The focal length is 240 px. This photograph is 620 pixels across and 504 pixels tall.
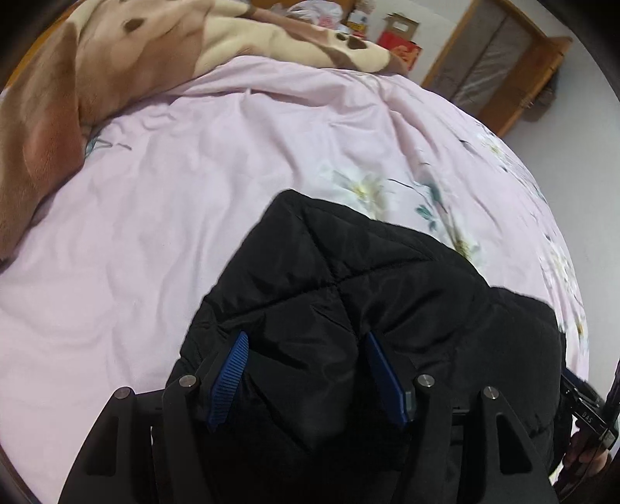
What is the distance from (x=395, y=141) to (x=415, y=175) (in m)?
0.09

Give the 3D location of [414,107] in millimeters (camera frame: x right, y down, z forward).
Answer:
(254, -388, 424)

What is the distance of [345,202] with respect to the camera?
0.26 meters

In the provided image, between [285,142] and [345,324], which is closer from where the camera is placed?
[345,324]

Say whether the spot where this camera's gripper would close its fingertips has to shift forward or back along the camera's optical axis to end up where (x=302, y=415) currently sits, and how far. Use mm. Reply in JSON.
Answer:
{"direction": "back", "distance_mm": 31}

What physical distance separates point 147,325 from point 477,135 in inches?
42.67

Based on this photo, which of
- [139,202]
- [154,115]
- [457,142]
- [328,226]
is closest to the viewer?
[328,226]

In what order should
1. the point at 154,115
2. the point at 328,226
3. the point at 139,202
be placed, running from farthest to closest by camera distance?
the point at 154,115, the point at 139,202, the point at 328,226

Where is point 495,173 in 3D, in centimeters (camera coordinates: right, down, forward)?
(53.9, -27.8, 48.0)

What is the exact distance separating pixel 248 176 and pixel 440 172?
343 millimetres

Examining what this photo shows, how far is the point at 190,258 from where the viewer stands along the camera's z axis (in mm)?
199

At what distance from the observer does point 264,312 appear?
0.14 meters

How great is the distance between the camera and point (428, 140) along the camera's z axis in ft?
1.30

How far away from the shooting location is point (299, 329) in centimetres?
13.2

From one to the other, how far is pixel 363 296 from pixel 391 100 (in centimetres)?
55.1

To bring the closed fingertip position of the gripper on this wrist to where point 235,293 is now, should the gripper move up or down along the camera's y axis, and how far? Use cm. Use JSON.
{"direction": "up", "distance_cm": 2.1}

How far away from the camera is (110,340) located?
0.15 m

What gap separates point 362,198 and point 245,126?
0.620 ft

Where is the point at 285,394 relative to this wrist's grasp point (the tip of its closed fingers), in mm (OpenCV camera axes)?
(-11, 26, -24)

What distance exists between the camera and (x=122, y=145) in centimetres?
23.1

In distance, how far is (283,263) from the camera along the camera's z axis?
152 millimetres

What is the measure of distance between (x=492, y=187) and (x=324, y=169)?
46.5 centimetres

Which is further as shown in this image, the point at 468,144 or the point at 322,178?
the point at 468,144

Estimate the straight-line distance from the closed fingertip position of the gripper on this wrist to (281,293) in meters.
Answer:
0.03

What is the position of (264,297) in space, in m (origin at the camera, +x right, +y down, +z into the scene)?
(-0.026, 0.016, 0.145)

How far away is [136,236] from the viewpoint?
19.3 cm
